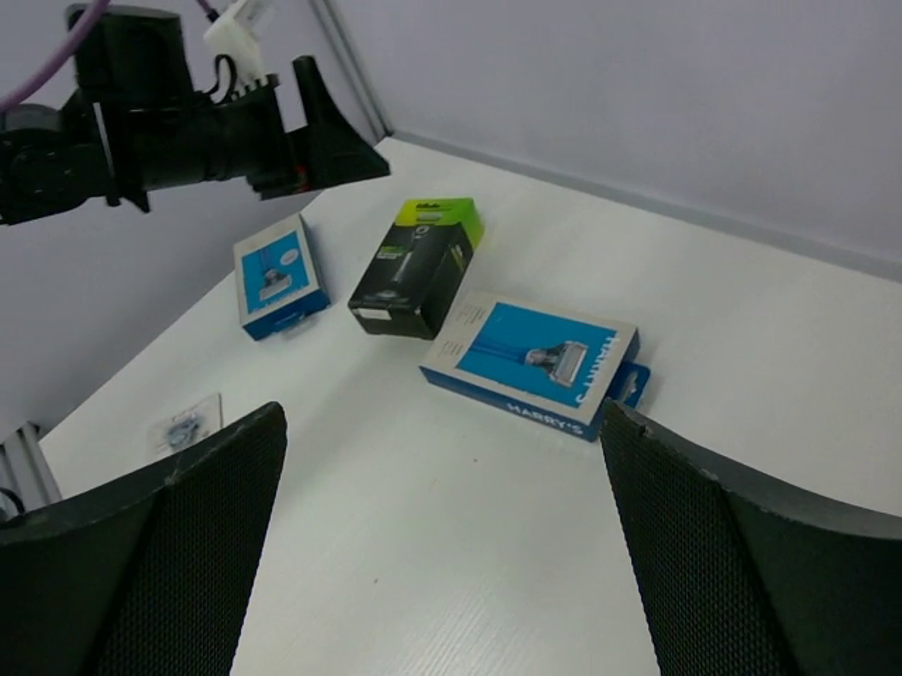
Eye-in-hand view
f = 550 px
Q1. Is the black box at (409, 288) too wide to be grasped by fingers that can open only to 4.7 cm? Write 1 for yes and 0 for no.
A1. 1

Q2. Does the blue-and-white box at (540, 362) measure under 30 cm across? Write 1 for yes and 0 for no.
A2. 1

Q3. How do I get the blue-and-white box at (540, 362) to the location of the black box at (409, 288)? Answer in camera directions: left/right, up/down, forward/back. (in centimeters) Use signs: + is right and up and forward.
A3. -13.0, 7.9, 9.4

